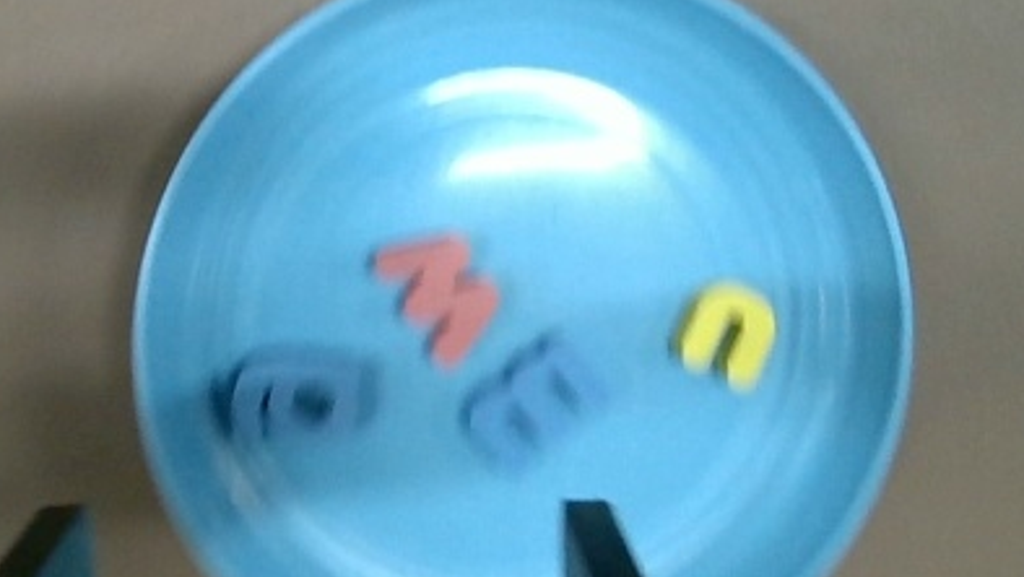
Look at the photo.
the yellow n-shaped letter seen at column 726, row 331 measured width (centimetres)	2.5
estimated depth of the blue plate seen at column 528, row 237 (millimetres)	268
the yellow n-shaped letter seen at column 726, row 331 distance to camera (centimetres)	27.1
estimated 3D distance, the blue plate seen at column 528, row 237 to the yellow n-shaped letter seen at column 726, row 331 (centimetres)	6.0
